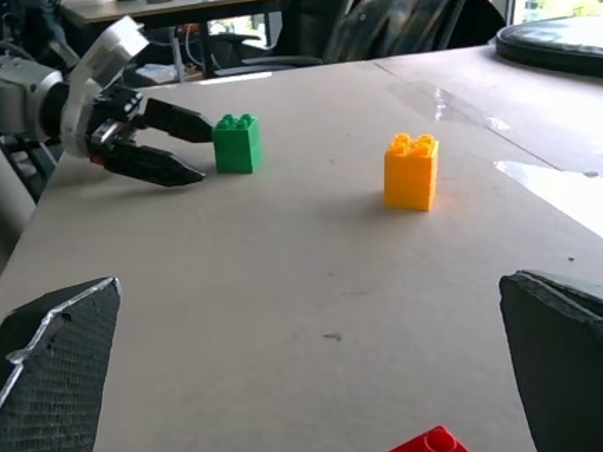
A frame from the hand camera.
Depth reading at the green cube? No need to be exact. Spell it out.
=> Forty-three centimetres.
Teleop here, how wide is the green cube so I can set the jaws? No need to be exact. Spell it out.
=> Four centimetres.
